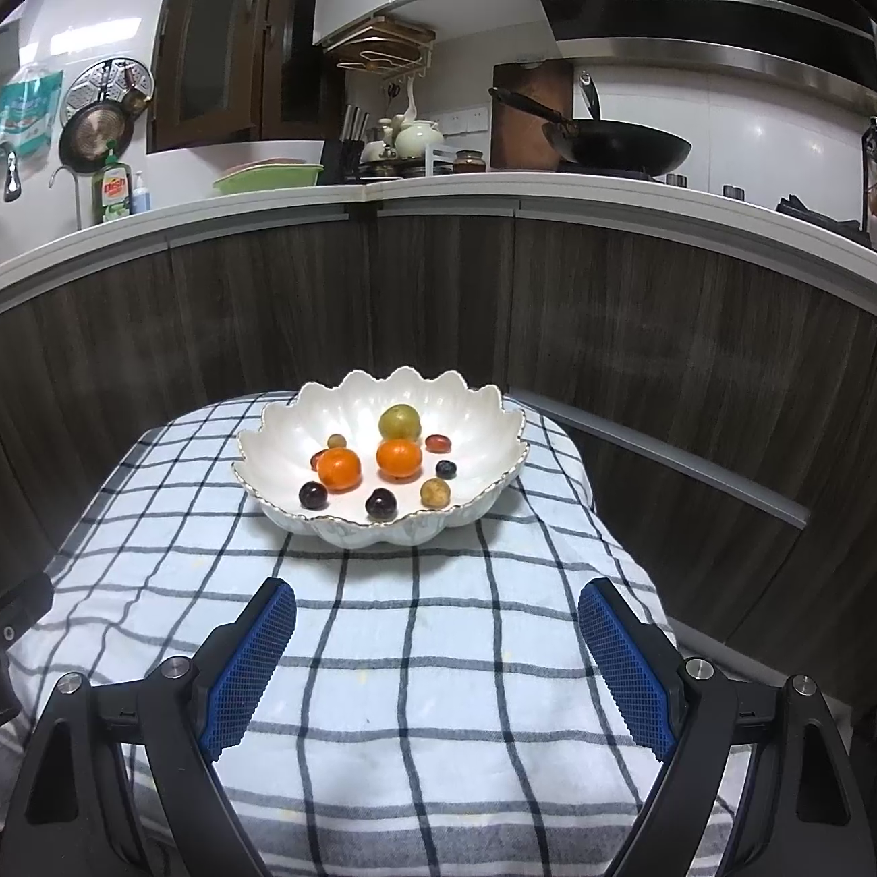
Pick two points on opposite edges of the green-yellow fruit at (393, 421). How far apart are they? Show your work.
Real span ≈ 4.6 cm
Edge pixels: (379, 420), (420, 424)
Apparent span = √((420 - 379)² + (424 - 420)²) = 41 px
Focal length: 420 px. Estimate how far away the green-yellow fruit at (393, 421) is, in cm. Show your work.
Depth = focal length × real span / apparent span = 420 × 4.6 / 41 = 47.1 cm
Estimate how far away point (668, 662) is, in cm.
7.1
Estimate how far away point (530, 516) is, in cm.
37.4
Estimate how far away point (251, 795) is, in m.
0.16
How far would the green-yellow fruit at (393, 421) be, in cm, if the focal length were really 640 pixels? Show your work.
Depth = focal length × real span / apparent span = 640 × 4.6 / 41 = 71.8 cm
